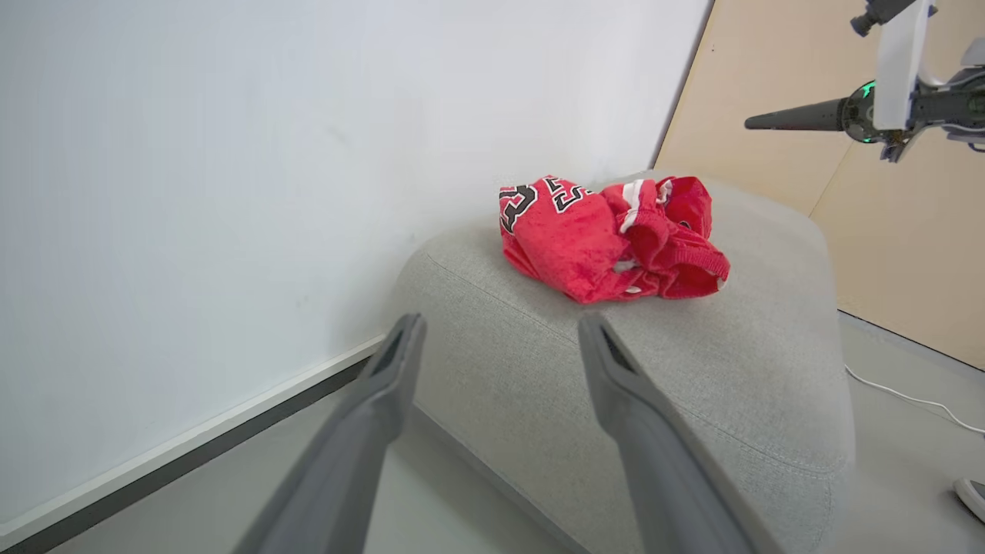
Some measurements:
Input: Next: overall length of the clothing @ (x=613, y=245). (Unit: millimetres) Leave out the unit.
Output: 226
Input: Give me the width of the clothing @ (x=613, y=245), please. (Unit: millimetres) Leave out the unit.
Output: 134
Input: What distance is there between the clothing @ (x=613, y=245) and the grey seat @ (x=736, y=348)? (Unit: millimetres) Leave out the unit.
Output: 166
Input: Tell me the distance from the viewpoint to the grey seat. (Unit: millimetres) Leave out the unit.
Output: 382
